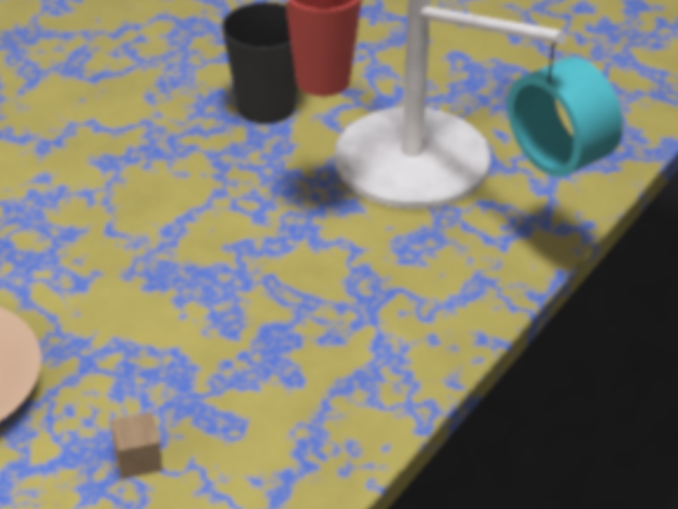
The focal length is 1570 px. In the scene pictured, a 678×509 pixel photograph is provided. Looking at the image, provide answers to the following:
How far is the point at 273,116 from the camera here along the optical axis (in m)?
1.590

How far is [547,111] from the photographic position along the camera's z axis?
4.580 ft

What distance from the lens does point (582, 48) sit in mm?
1706

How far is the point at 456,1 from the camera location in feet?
5.828

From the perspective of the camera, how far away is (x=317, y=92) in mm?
1386

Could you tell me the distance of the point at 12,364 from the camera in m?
1.323

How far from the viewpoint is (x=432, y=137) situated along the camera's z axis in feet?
5.119

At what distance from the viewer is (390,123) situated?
157.7cm
